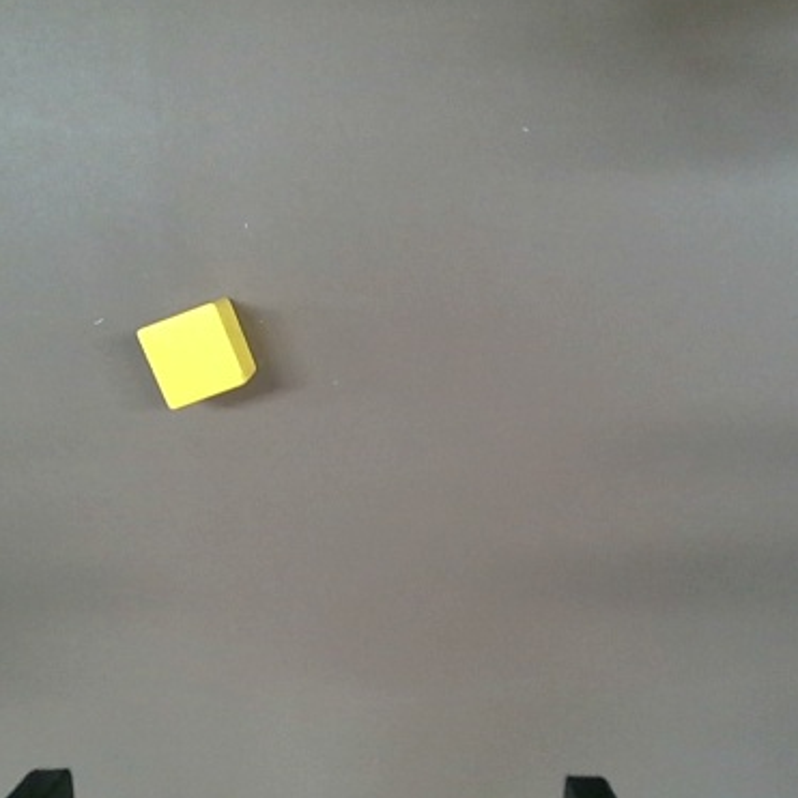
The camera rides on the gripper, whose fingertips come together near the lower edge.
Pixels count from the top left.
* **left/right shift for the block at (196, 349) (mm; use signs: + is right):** -92
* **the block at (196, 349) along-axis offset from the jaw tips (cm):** 33.0
